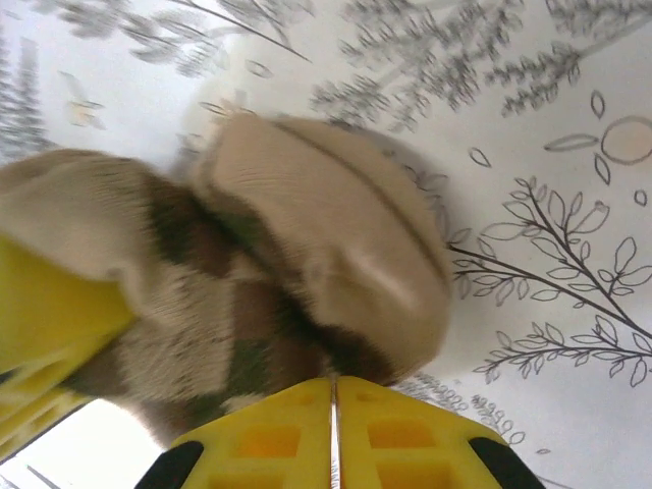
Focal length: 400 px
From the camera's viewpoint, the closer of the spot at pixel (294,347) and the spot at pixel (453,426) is the spot at pixel (453,426).
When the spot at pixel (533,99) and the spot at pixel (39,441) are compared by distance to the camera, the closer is the spot at pixel (533,99).
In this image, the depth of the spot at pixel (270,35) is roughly 101 mm.
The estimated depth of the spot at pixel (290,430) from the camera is 69 mm.
